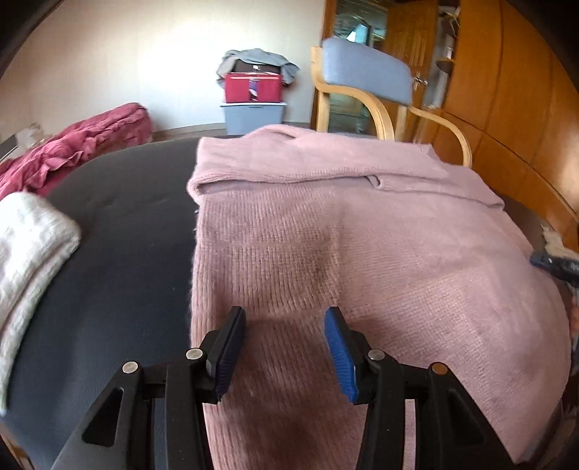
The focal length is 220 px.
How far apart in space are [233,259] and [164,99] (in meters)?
2.58

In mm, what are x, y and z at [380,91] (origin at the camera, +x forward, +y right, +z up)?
(676, 387, 660)

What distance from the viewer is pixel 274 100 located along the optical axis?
1664 millimetres

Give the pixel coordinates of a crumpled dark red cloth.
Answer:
(80, 148)

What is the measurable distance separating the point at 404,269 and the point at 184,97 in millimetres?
2570

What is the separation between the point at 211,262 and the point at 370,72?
0.94 m

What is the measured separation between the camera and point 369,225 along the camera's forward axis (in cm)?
19.0

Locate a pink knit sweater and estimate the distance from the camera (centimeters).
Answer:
[344,235], 17.8 centimeters

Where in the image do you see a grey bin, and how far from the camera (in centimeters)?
(254, 120), 180.2 centimeters

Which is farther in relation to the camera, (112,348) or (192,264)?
(192,264)

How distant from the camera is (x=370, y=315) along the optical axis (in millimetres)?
128

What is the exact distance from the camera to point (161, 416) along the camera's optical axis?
0.262 ft

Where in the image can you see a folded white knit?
[29, 246]

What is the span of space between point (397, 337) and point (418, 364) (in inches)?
0.89

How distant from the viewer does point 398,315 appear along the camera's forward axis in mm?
128

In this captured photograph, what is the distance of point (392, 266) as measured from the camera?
15.8cm

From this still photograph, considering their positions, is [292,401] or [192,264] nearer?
[292,401]

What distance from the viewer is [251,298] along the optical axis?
0.13 m

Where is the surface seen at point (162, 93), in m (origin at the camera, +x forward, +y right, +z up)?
(1.641, -1.302, 1.682)

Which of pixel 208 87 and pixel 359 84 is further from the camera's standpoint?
pixel 208 87

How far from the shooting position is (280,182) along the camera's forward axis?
221 millimetres
